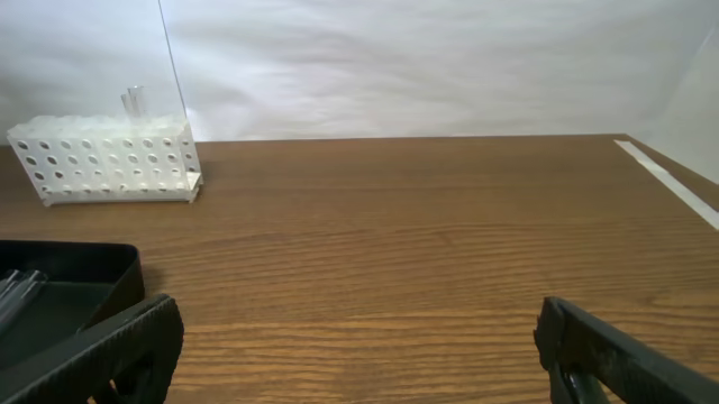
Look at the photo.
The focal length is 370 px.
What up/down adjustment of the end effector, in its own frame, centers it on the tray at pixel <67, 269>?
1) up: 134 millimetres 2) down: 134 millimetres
2)
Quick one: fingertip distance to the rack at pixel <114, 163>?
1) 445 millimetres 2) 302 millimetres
1)
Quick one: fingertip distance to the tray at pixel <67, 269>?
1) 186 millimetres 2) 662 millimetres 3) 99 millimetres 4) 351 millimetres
4)
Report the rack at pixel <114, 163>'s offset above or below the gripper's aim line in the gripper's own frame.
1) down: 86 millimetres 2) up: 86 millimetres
1)
